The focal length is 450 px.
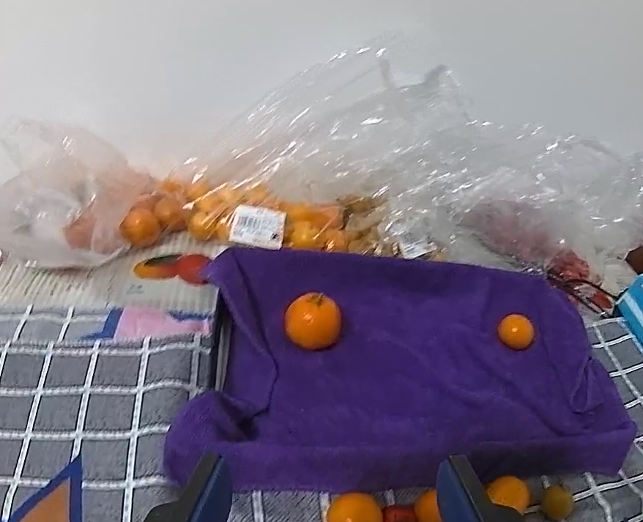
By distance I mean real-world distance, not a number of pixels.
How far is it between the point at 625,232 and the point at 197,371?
558 millimetres

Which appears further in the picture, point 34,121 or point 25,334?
point 25,334

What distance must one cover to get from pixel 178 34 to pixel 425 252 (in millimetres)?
352

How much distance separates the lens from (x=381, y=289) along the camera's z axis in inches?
16.41

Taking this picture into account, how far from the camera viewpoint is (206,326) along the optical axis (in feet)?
1.18

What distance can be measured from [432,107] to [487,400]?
12.12 inches

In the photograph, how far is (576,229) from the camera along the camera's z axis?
523 millimetres

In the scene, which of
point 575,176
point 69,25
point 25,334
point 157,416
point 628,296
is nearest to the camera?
point 157,416

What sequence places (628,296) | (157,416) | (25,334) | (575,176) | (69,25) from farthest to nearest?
(628,296)
(69,25)
(575,176)
(25,334)
(157,416)

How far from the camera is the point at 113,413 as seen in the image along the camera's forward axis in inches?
10.89

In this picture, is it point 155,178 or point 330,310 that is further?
point 155,178

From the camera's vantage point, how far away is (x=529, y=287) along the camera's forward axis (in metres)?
0.43

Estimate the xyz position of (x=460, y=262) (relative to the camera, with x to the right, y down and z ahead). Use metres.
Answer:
(0.145, -0.001, 0.460)

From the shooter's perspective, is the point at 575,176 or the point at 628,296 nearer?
the point at 575,176

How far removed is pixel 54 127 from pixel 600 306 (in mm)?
577

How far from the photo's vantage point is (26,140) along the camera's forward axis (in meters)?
0.29

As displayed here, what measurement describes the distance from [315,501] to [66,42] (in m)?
0.51

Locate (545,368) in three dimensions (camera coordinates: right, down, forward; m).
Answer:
(0.206, 0.092, 0.370)

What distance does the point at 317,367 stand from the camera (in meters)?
0.34

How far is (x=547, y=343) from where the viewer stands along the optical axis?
393mm

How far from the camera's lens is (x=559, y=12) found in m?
0.44

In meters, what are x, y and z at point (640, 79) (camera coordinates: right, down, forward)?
(0.442, -0.287, 0.489)

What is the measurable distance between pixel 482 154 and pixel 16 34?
0.52 metres
